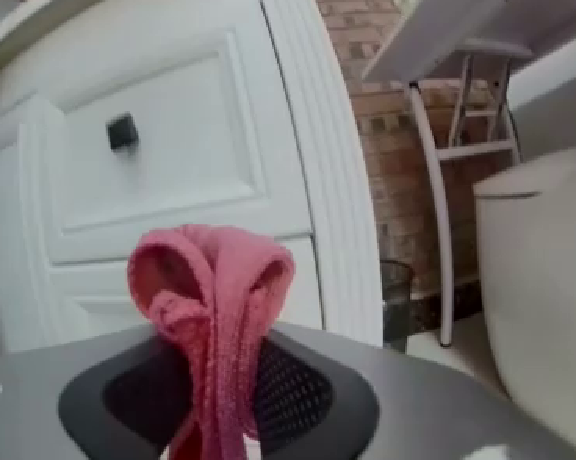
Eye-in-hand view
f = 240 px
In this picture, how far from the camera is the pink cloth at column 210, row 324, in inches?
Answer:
3.2
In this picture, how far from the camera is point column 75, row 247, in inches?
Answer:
7.1
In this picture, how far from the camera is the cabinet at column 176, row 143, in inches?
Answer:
7.2
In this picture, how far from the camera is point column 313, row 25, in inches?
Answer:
6.8
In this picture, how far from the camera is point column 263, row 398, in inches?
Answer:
3.6
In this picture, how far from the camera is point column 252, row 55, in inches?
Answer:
6.8
